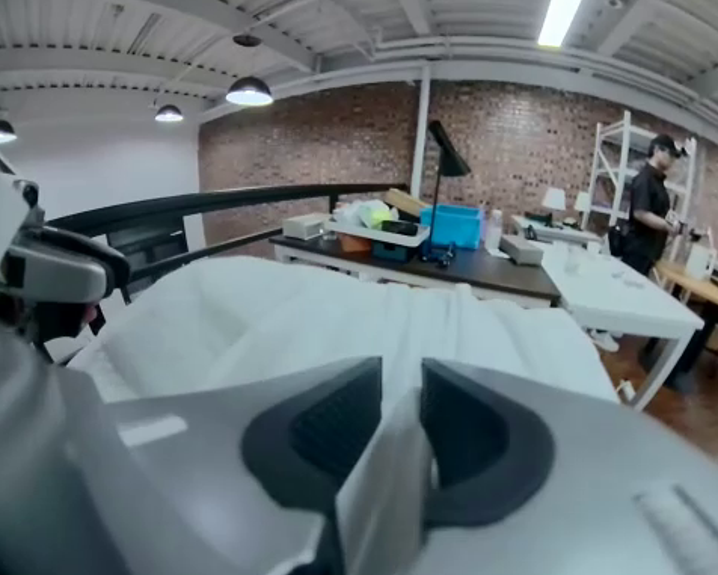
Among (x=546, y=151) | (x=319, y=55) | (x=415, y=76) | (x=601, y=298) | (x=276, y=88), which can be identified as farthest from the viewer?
(x=276, y=88)

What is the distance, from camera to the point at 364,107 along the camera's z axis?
2.546 m

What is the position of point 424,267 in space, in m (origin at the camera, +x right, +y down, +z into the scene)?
(0.226, -0.065, 0.760)

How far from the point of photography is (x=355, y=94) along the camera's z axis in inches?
99.22

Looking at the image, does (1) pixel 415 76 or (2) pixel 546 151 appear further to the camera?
(1) pixel 415 76

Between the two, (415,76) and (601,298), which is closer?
(601,298)

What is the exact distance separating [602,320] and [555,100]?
2.779 metres

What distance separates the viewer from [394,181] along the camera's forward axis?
2767mm

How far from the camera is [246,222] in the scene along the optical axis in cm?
459.8

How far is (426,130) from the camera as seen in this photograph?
7.385 ft

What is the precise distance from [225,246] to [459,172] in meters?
1.021

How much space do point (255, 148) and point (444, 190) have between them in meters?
3.671

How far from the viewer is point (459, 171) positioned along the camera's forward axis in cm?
71.6

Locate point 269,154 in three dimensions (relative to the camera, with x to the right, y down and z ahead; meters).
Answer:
(-1.729, -2.347, 3.672)

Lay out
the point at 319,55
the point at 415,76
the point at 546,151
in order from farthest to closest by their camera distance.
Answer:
the point at 319,55
the point at 415,76
the point at 546,151

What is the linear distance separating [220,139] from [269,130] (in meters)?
1.788

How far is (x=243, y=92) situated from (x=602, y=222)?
4.254 metres

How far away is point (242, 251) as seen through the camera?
494.8 cm

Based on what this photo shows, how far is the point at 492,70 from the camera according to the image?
1.589m

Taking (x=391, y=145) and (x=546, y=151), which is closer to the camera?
(x=546, y=151)

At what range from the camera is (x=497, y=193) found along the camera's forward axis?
2.191 meters

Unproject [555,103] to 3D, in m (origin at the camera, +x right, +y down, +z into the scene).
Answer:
(2.147, -2.004, 1.417)

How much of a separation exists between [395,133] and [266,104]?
9.003 feet
